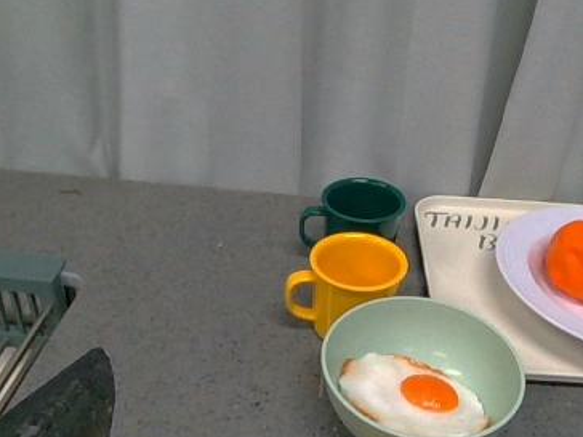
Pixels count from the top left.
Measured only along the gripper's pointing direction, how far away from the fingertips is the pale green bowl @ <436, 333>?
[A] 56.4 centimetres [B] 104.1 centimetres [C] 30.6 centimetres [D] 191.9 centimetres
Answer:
[C]
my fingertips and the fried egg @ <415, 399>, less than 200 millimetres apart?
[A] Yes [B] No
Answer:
[B]
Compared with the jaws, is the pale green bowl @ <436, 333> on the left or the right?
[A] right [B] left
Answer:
[A]
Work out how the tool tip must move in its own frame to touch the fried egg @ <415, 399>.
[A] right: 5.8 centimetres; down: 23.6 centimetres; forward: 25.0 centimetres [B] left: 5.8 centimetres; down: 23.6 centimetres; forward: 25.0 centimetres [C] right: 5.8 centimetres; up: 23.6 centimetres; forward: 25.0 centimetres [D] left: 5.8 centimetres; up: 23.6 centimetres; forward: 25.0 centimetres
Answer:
[A]
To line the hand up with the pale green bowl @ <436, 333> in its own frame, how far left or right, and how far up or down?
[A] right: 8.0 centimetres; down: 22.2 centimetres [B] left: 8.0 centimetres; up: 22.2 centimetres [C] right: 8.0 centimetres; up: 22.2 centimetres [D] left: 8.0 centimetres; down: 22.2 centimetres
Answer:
[A]
